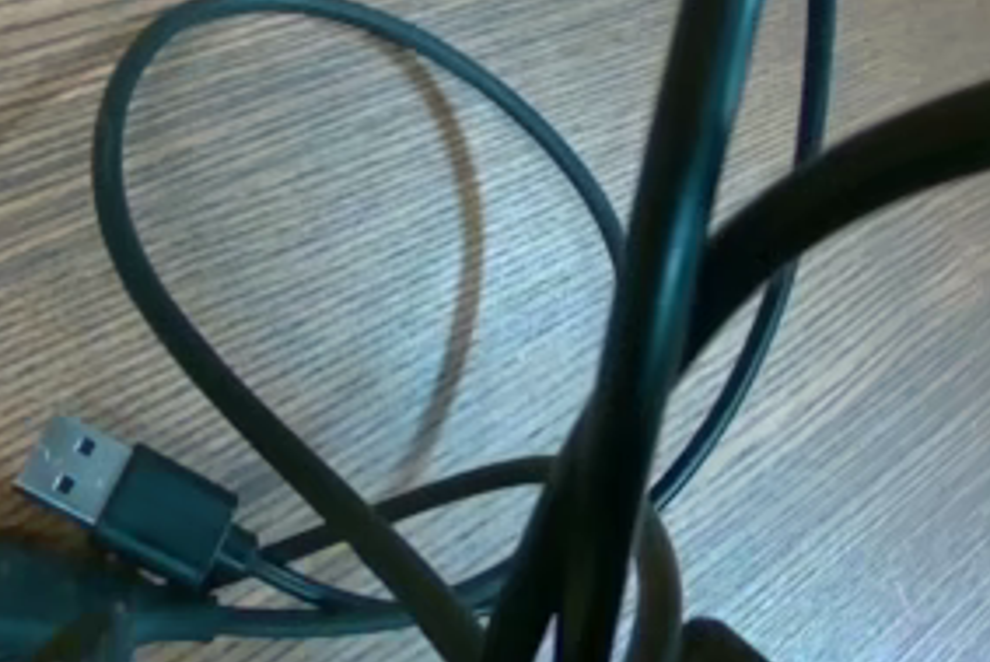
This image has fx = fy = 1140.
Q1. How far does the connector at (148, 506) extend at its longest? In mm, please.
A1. Roughly 35 millimetres.

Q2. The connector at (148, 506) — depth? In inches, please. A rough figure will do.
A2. Roughly 7 inches.

